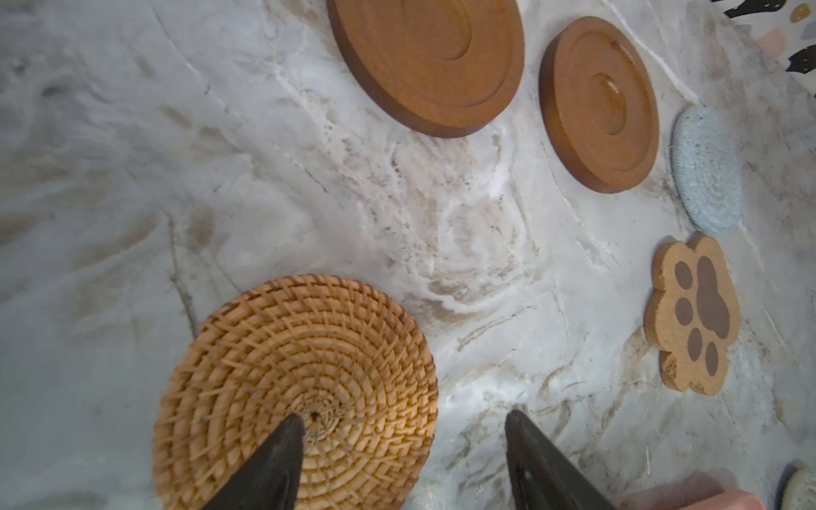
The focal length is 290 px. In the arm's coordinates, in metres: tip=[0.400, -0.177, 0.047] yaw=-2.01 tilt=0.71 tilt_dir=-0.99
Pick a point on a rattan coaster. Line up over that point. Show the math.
Rattan coaster: at (313, 347)
Going straight down, the gripper lands at: (376, 400)
Offset right in the image ≈ -0.027 m
Offset up in the image ≈ 0.022 m
Image right, in the arm's axes = (cos(yaw), sin(yaw)) = (cos(-2.01), sin(-2.01)) = (-0.425, -0.905)
Image up, in the arm's axes = (-sin(yaw), cos(yaw)) = (0.905, -0.425)
Move = offset right * image right + offset up * image up = -0.027 * (-0.425, -0.905) + 0.022 * (0.905, -0.425) = (0.031, 0.015) m
New position = tip + move = (0.400, -0.177) + (0.031, 0.015) = (0.431, -0.162) m
Distance to move = sqrt(0.031^2 + 0.015^2) = 0.034 m
Lined up to begin with (within 0.02 m)? 0.034 >= 0.02, so no
